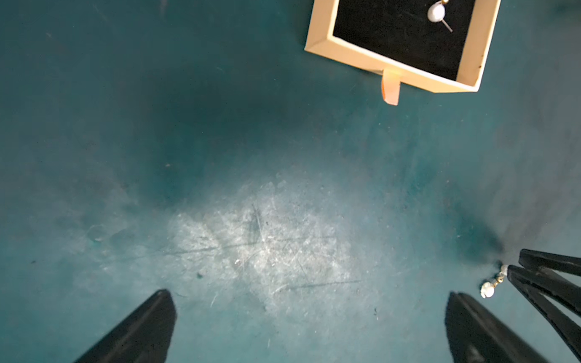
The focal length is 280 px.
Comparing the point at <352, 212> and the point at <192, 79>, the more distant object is the point at <352, 212>.
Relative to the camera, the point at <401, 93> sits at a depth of 0.159m.
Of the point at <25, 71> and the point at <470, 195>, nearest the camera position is the point at <25, 71>.
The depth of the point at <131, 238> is 0.143m.
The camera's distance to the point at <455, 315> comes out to 0.092m.
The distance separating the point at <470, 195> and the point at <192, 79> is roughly 0.190m.
